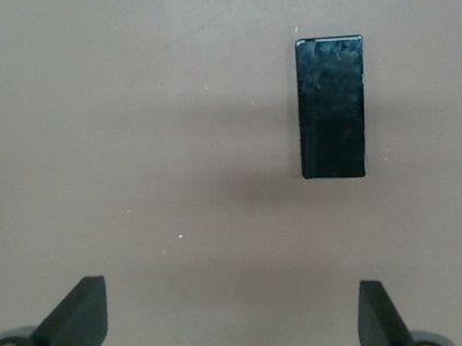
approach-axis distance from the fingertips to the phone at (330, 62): 30.7cm
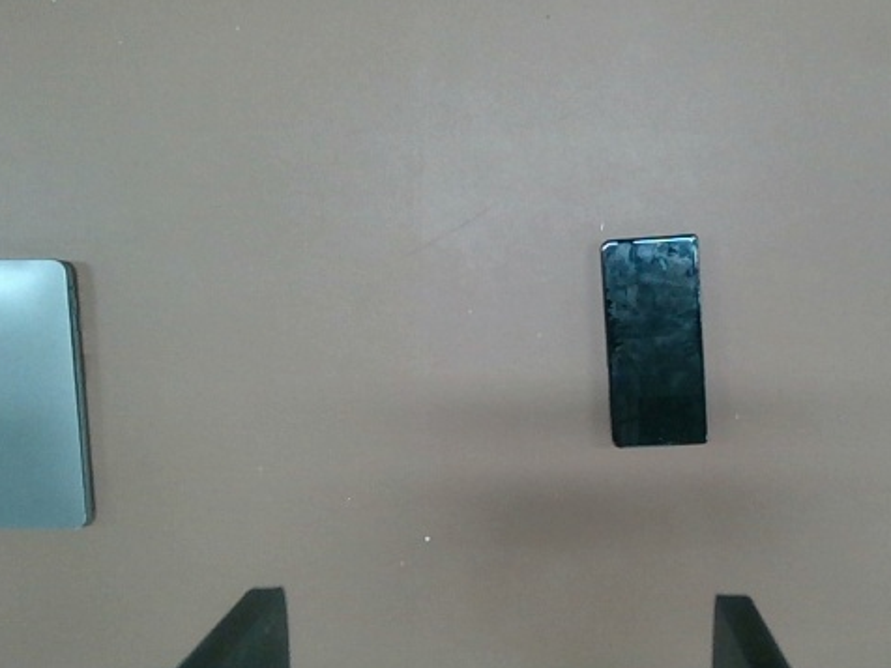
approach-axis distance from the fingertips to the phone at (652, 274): 37.8cm
